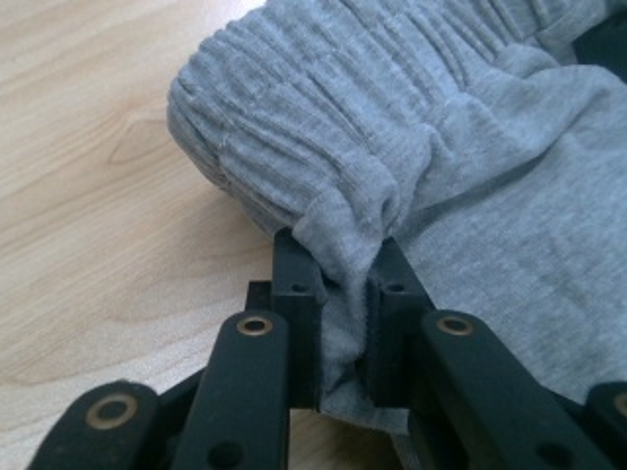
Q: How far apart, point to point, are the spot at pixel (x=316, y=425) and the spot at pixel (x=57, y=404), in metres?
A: 0.069 metres
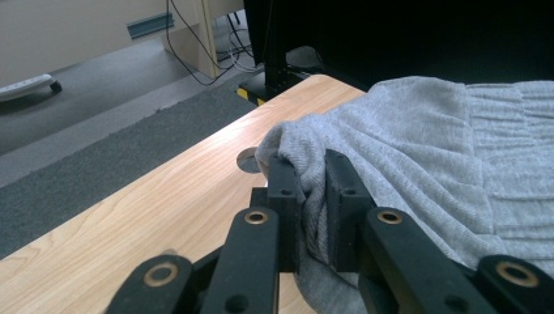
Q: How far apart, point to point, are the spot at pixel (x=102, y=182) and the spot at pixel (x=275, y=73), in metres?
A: 0.940 metres
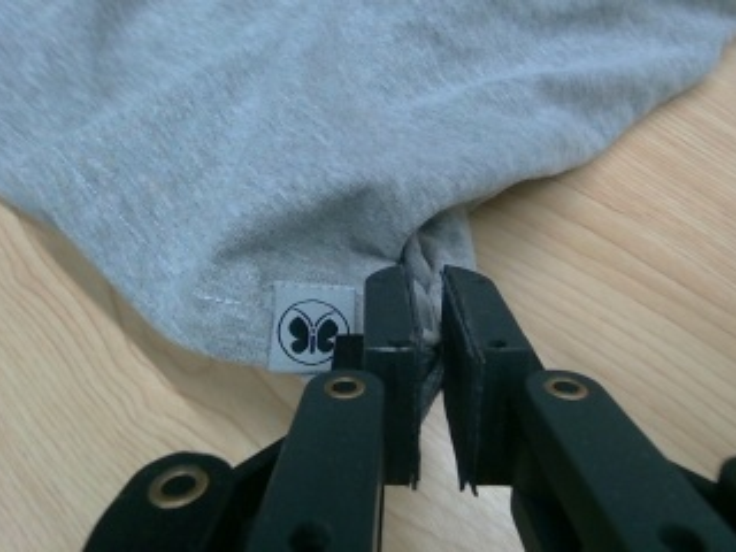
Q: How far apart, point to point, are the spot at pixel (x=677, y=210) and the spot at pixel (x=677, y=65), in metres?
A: 0.065 metres
